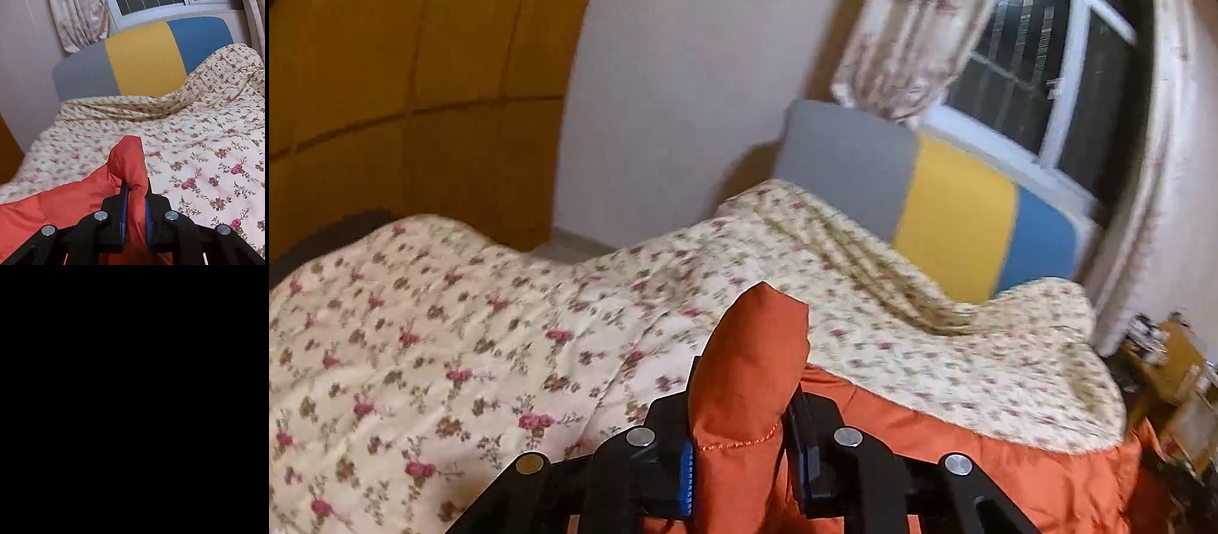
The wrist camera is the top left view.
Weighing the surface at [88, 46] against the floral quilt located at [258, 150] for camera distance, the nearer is the floral quilt located at [258, 150].
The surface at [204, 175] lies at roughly 0.288 m from the camera.
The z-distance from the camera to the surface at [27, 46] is 1.086 m.
